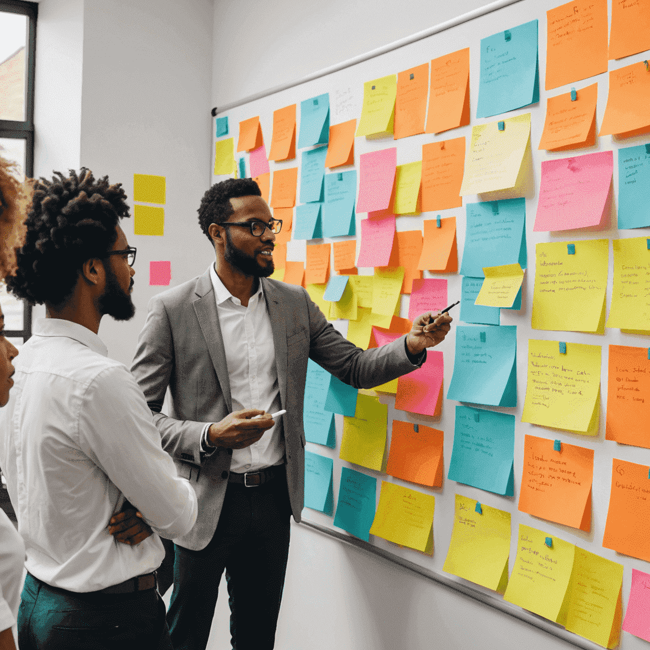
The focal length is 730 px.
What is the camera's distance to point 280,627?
2690 mm

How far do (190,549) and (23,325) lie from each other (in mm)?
1663

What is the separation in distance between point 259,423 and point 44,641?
2.23 feet

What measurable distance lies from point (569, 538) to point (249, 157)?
1861 millimetres

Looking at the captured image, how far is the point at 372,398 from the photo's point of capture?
2227mm

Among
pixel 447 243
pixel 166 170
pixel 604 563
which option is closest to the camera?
pixel 604 563

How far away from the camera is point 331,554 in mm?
2431

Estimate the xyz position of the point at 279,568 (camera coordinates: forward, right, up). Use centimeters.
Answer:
(211, -13, -70)

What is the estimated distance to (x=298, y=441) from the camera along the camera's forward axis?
2.11 metres

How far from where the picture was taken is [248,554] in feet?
6.84

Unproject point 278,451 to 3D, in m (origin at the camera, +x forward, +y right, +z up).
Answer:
(2.08, -0.13, -0.36)

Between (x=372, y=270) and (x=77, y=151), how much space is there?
1.43 m

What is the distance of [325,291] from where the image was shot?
7.98 feet

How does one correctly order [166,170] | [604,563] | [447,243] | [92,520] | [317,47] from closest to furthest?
[92,520]
[604,563]
[447,243]
[317,47]
[166,170]

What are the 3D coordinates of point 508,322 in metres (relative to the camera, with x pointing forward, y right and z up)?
(1.80, 0.45, 0.01)

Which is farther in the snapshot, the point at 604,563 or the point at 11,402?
the point at 604,563

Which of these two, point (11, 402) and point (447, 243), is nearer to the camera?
point (11, 402)

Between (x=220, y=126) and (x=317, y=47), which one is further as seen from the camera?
(x=220, y=126)

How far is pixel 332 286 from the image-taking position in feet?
7.78

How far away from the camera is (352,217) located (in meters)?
2.30

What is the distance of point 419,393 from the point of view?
6.71ft

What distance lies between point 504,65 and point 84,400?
128cm

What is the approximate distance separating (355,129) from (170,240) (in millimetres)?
1148
